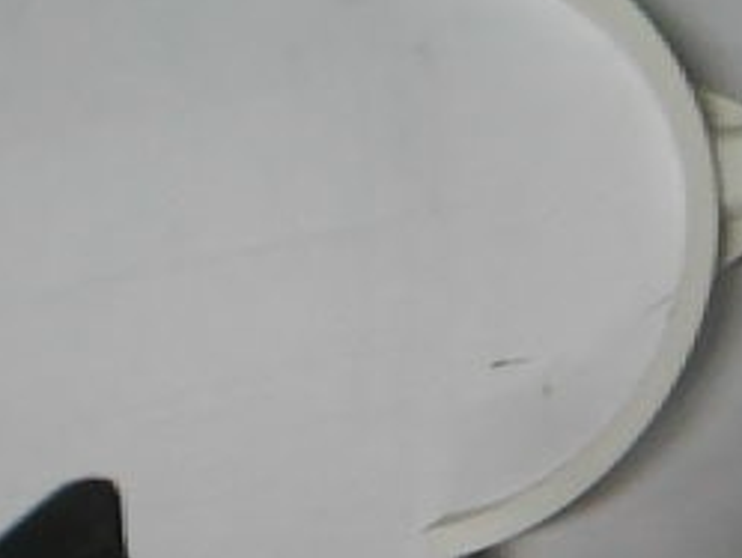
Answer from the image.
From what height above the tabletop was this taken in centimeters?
around 28.4cm

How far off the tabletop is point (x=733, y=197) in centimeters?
around 1.6cm

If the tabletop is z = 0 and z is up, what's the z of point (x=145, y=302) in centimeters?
around 0.0cm

